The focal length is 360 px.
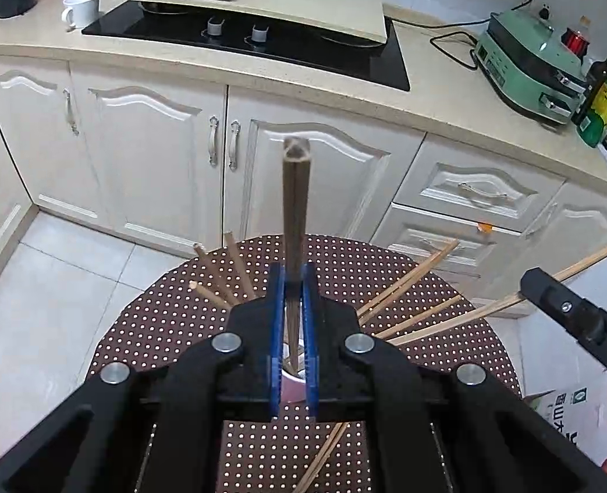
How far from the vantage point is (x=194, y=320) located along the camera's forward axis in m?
0.411

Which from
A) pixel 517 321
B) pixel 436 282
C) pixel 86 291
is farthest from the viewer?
pixel 517 321

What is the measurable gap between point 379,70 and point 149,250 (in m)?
0.960

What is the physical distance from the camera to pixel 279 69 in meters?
0.606

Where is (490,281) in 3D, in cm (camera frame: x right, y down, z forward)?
(60.3, 13.3, 105.0)

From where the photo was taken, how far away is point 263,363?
0.082m

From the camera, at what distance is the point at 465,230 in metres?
0.867

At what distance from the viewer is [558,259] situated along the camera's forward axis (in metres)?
0.927

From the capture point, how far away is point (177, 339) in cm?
39.3

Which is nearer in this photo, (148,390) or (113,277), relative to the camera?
(148,390)

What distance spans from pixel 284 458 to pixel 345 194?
1.975 feet

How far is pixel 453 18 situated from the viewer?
35.13 inches

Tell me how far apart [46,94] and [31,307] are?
726 millimetres

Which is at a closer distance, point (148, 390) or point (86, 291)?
point (148, 390)

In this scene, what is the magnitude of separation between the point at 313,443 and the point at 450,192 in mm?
621

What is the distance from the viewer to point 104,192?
3.148ft

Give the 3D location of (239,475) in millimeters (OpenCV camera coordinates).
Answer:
(-64, 248, 321)

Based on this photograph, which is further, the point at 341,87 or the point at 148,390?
the point at 341,87

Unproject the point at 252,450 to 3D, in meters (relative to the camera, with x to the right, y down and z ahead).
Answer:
(-0.051, 0.223, 0.339)

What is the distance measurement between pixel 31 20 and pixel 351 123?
0.911 meters

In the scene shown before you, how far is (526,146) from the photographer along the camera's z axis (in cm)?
63.0

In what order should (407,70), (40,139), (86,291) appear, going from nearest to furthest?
(407,70) → (40,139) → (86,291)

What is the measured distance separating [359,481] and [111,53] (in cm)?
81.0
